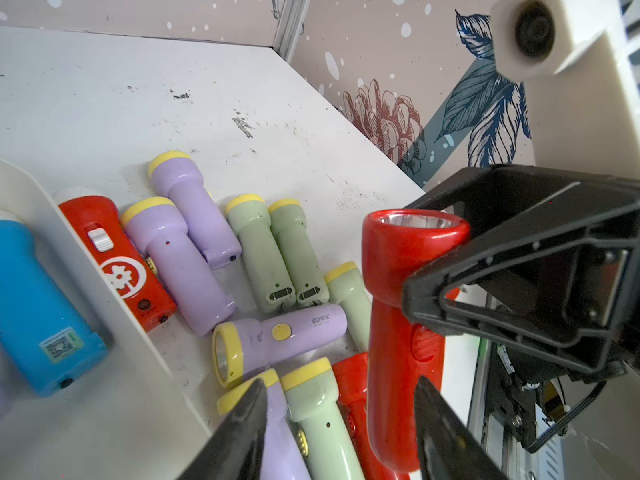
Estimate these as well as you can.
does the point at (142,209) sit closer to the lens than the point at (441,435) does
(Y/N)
N
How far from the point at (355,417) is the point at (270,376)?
84 millimetres
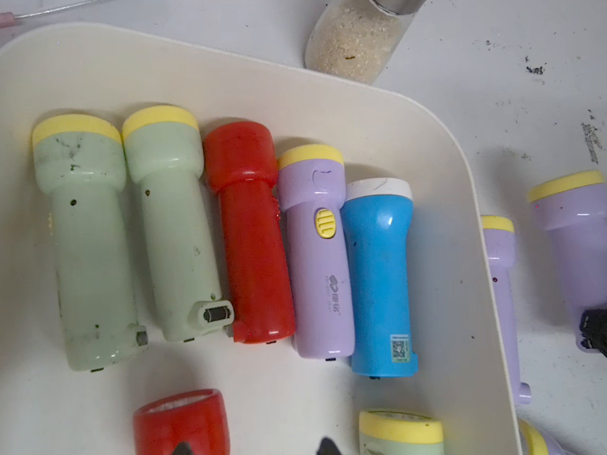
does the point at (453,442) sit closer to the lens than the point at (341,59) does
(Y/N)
Y
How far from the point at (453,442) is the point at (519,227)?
210 millimetres
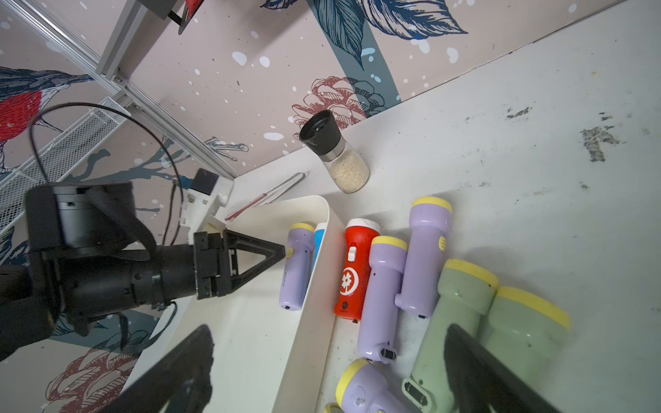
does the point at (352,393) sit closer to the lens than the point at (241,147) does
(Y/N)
Y
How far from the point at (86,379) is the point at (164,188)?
445 millimetres
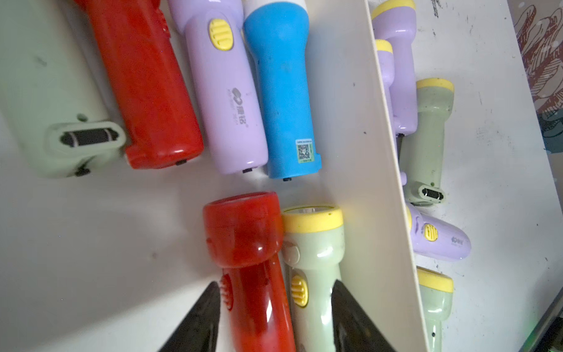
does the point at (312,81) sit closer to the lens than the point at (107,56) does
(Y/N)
N
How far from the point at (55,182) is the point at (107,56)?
69 millimetres
